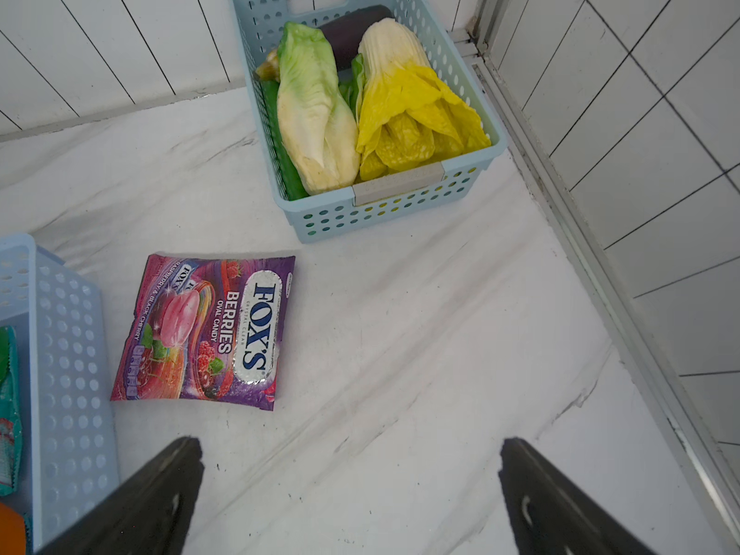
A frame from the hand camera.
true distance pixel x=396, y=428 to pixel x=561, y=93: 41.6 centimetres
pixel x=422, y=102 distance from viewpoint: 25.7 centimetres
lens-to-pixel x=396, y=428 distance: 27.3 centimetres
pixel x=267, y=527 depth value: 24.3 centimetres
